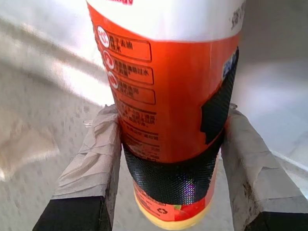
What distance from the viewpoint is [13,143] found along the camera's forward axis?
0.644 feet

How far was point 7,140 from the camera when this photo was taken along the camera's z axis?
191mm

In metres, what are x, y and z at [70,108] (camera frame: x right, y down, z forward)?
(-0.076, -0.006, 0.230)

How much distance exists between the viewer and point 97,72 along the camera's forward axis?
0.219 m

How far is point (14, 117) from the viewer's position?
20.1 cm

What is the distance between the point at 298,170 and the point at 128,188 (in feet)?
0.650

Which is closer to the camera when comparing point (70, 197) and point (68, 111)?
point (70, 197)

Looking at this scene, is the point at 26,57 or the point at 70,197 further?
the point at 26,57

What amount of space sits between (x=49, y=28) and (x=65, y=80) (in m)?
0.049

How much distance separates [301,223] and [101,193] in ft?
0.203

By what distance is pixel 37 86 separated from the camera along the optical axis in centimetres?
22.0

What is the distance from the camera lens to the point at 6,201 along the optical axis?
0.622 ft

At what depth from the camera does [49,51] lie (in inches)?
8.14

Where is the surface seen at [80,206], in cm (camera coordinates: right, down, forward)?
(-2.2, 2.8, 7.7)

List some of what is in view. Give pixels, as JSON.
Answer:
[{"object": "detergent bottle", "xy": [169, 79]}]

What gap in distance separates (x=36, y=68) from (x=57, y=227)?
0.594 feet

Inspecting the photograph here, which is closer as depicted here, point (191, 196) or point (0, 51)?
point (191, 196)

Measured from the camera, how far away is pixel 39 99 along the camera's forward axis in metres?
0.218
